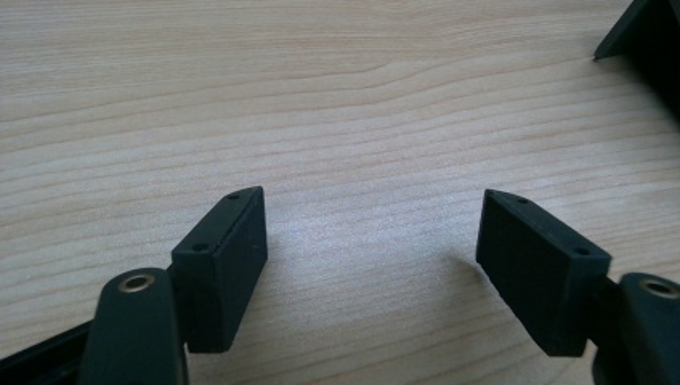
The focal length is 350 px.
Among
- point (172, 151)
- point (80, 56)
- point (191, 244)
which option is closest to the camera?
point (191, 244)

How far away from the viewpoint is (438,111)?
5.61 inches

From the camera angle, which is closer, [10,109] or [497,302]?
[497,302]

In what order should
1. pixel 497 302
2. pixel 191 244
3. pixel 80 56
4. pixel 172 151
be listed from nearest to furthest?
pixel 191 244
pixel 497 302
pixel 172 151
pixel 80 56

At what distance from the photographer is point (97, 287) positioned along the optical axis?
0.102 metres

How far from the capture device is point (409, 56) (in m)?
0.157

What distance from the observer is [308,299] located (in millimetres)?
104

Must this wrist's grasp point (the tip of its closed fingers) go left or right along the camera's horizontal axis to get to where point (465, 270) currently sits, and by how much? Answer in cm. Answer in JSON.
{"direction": "right", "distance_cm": 3.1}

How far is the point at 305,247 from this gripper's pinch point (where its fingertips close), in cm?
2.3

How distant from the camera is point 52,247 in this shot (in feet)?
0.353

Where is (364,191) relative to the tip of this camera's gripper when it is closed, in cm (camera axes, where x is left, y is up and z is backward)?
(0.1, 0.8, -0.9)

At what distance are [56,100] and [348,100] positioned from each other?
0.115m

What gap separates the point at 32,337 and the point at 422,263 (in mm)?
113

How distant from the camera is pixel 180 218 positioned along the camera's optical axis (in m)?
0.114

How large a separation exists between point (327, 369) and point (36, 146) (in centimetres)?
12.9

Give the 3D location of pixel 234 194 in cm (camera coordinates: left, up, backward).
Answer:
(2.8, -0.1, -9.2)

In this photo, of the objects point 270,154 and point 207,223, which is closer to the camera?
point 207,223

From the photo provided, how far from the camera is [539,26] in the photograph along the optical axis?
0.570 ft

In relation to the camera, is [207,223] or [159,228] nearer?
[207,223]

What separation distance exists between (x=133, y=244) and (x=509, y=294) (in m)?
0.108

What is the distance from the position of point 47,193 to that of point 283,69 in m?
0.097

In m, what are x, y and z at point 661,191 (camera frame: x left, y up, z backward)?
(-0.120, 0.000, -0.129)

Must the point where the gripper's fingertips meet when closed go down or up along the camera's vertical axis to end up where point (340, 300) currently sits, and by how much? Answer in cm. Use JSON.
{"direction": "down", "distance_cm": 2.5}

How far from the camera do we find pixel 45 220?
0.112 metres

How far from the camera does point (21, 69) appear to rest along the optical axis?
14.3 centimetres

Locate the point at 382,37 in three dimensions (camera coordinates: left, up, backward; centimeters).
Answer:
(-2.0, 7.3, -16.3)

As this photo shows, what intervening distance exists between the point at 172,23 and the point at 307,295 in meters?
0.142
